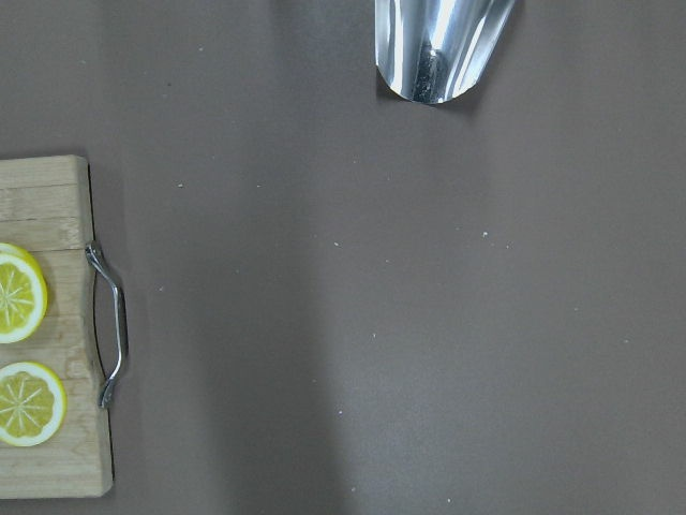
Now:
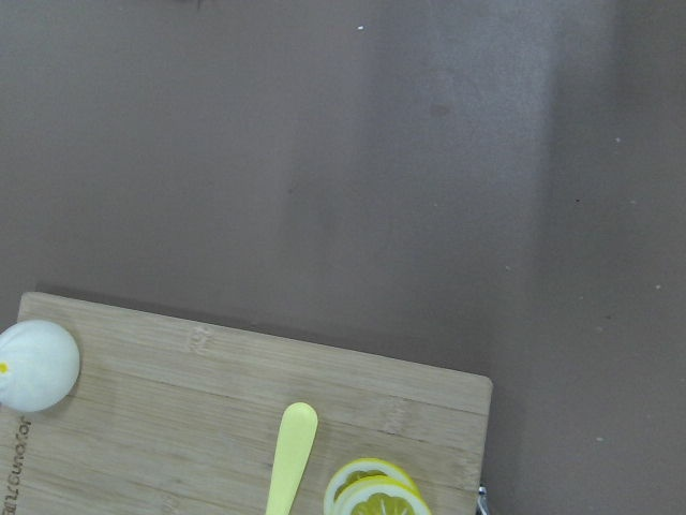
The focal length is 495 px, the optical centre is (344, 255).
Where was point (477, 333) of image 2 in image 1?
[71, 124]
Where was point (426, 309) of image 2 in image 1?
[25, 115]
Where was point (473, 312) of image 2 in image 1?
[64, 108]
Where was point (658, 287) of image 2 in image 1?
[201, 49]
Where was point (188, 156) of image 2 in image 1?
out of view
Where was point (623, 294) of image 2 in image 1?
[176, 62]
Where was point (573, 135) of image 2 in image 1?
out of view
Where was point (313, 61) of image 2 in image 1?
out of view
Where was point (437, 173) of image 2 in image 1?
out of view
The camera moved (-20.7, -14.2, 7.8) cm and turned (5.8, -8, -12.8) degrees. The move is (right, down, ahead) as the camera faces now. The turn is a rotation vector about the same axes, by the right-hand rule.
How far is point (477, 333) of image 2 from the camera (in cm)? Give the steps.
In image 1: (71, 124)
Lens distortion: small
Without the rotation = (71, 124) rotated by (-5.8, 8, 12.8) degrees = (187, 137)
Parallax in x = 187 − 477 = -290 px
Pixels from centre = 187 − 344 = -157 px
Depth = (focal length × move right − pixels from centre × move ahead) / parallax = (495 × (-20.7) − (-157) × 7.8) / (-290) = (-10246.5 − (-1224.6)) / (-290) = -9021.9 / (-290) = 31.1 cm
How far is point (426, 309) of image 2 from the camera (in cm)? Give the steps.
In image 1: (25, 115)
Lens distortion: small
Without the rotation = (25, 115) rotated by (-5.8, 8, 12.8) degrees = (151, 122)
Parallax in x = 151 − 426 = -275 px
Pixels from centre = 151 − 344 = -193 px
Depth = (focal length × move right − pixels from centre × move ahead) / parallax = (495 × (-20.7) − (-193) × 7.8) / (-275) = (-10246.5 − (-1505.4)) / (-275) = -8741.1 / (-275) = 31.8 cm
